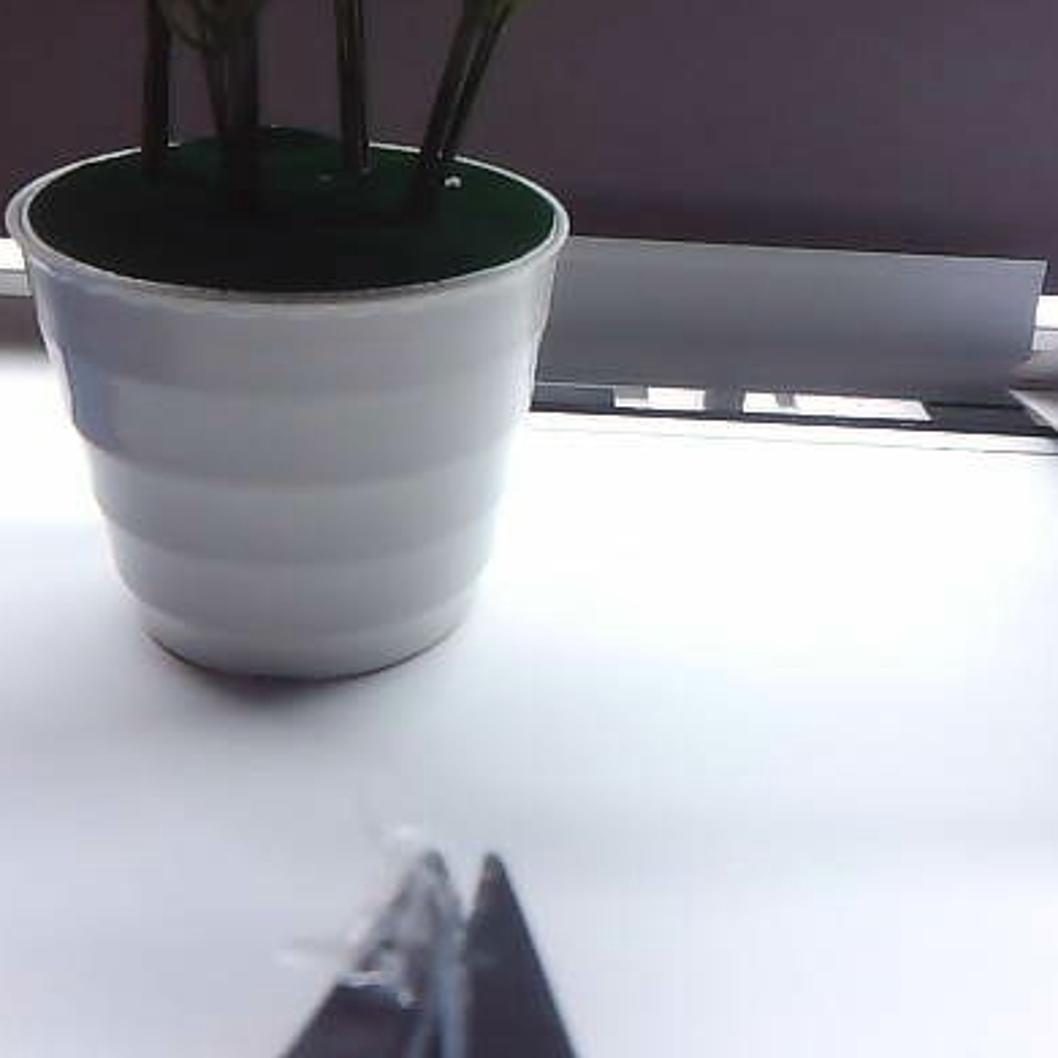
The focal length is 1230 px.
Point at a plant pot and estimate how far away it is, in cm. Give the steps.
Position in the image: (297, 448)
Edge pixels: (72, 413), (517, 423)
Apparent span = √((517 - 72)² + (423 - 413)²) = 445 px
Actual span ≈ 12.5 cm
Depth = focal length · actual span / apparent span = 1230 · 12.5 / 445 = 34.6 cm
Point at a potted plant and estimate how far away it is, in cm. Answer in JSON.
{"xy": [291, 318], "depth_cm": 30.3}
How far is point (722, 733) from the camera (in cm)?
36.7
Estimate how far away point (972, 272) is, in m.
0.63
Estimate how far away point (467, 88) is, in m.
0.36
